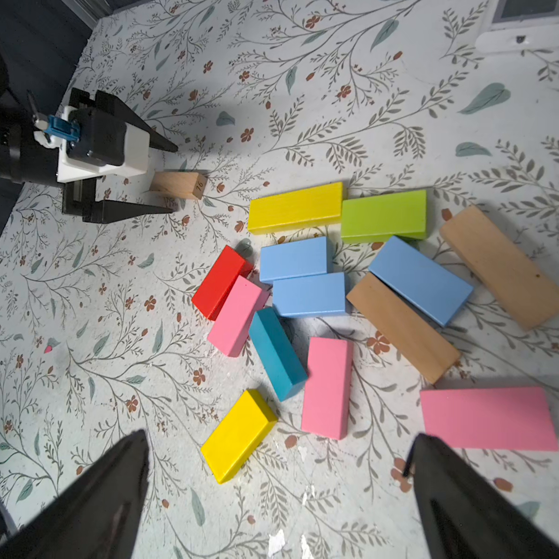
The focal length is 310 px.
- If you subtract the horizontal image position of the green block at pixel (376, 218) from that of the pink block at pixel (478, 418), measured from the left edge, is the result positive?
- yes
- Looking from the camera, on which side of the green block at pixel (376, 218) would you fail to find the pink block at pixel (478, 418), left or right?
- left
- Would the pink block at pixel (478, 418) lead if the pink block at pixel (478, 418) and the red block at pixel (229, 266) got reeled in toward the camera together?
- yes
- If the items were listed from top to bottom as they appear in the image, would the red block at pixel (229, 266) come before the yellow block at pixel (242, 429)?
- yes
